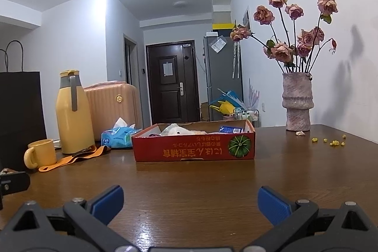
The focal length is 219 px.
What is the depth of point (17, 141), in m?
0.529
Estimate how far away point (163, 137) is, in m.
0.559
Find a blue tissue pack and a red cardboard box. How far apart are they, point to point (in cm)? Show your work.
Blue tissue pack: pixel (117, 137), depth: about 74.2 cm
Red cardboard box: pixel (194, 148), depth: about 55.3 cm
Offset across the image: about 27.4 cm
Depth offset = 74.2 - 55.3 = 18.9 cm
Total distance = sqrt(offset across the image^2 + depth offset^2) = sqrt(27.4^2 + 18.9^2) = 33.3 cm
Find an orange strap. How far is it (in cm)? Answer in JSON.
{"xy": [74, 157], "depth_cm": 63.0}
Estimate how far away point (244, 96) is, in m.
3.216
